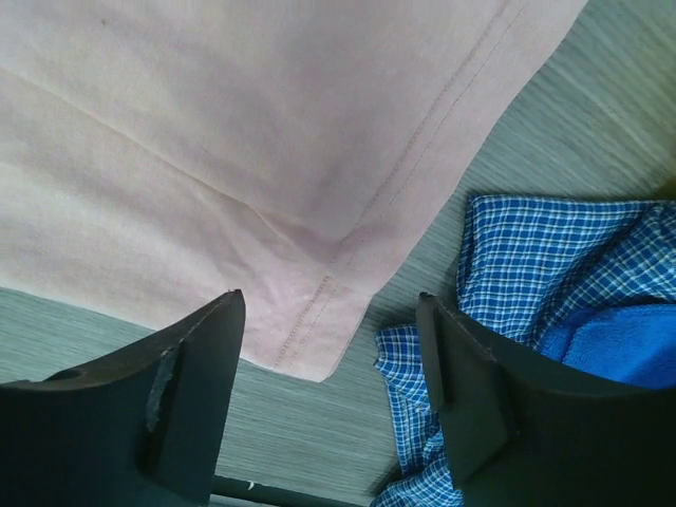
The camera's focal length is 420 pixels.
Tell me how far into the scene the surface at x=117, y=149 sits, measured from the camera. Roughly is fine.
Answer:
16 centimetres
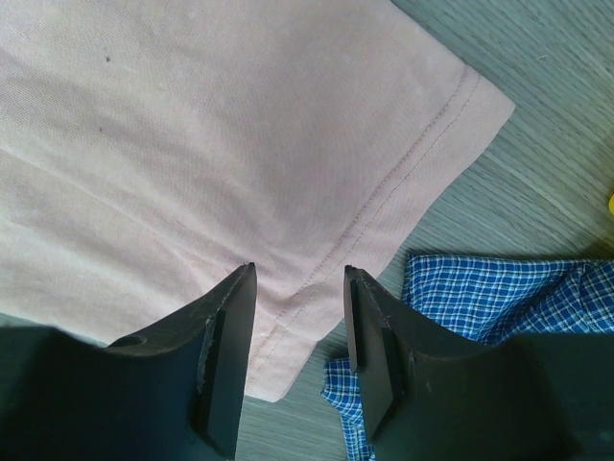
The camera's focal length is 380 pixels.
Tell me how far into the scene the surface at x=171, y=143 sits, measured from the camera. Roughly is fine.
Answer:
16 centimetres
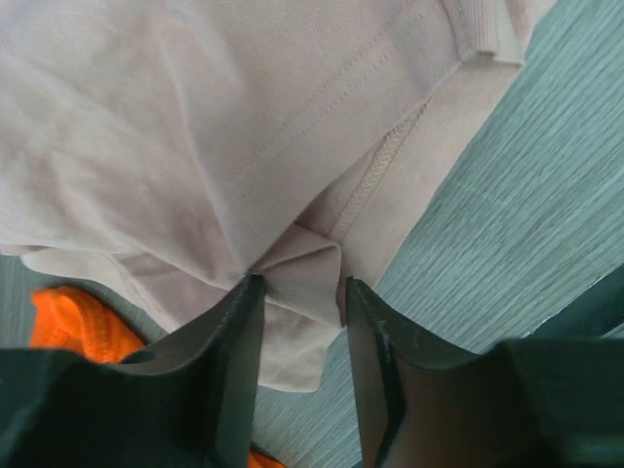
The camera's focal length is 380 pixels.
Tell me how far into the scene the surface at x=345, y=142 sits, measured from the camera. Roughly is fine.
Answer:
13 centimetres
